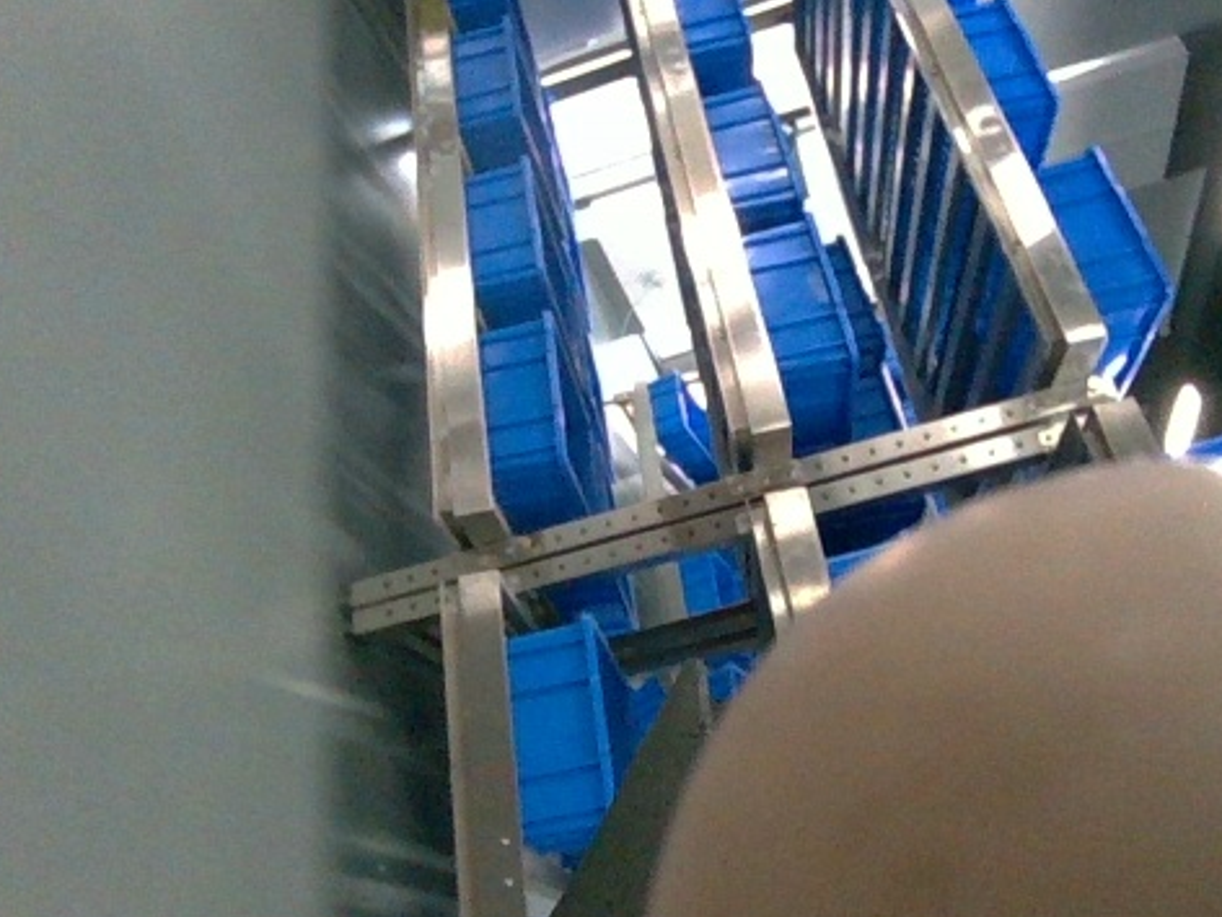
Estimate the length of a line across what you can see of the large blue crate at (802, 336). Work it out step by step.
Physical size: about 13.7 cm
Edges: (772, 345), (849, 325)
Size in the image = sqrt((849 - 772)^2 + (345 - 325)^2) = 80 px
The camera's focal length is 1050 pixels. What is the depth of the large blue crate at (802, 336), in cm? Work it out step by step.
Distance from the camera = focal length * physical size / size in the image = 1050 * 13.7 / 80 = 179.8 cm
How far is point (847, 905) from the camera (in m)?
0.064
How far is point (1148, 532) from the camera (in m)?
0.070
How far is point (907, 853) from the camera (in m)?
0.063
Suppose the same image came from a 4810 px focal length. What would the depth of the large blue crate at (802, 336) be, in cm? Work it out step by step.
Distance from the camera = focal length * physical size / size in the image = 4810 * 13.7 / 80 = 823.7 cm
